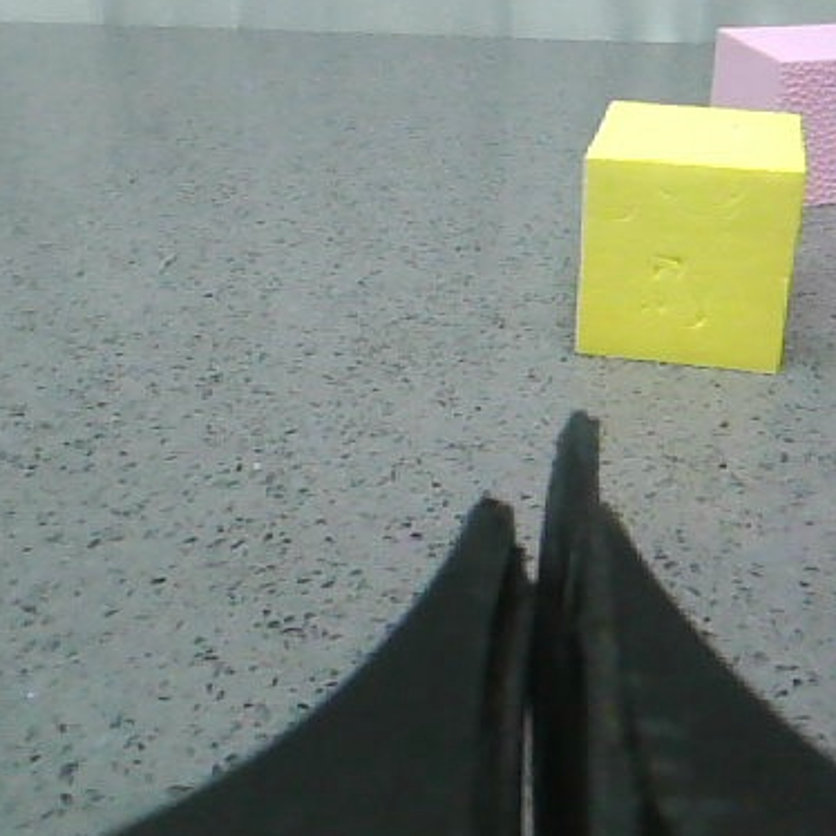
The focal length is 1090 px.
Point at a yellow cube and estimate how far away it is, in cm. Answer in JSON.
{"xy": [694, 191], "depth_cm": 29.8}
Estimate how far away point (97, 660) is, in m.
0.211
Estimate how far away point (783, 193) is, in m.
0.294
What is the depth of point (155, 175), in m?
0.463
